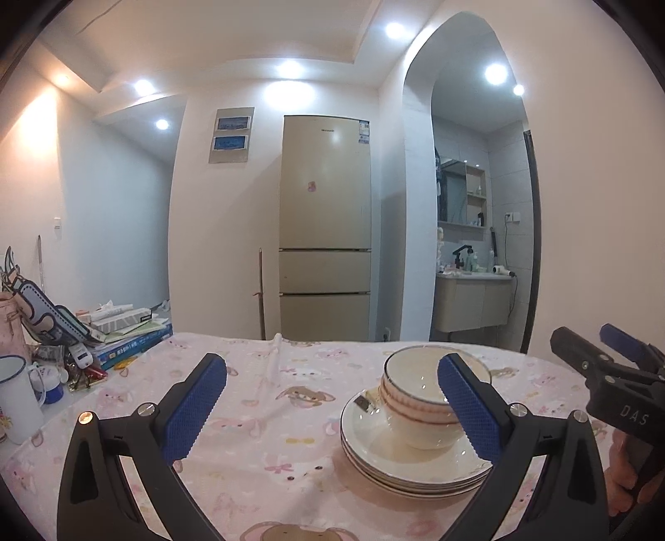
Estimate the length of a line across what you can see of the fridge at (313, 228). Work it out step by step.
Real span: about 51.2 cm
Opposite edges: (279, 228), (370, 228)
Span in pixels = 370 - 279 = 91 px
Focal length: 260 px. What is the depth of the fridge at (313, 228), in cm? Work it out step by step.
Distance = focal length * real span / span in pixels = 260 * 51.2 / 91 = 146.3 cm
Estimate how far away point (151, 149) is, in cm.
257.8
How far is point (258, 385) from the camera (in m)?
0.41
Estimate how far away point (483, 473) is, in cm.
15.1
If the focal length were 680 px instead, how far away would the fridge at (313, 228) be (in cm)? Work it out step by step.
Distance = focal length * real span / span in pixels = 680 * 51.2 / 91 = 382.6 cm
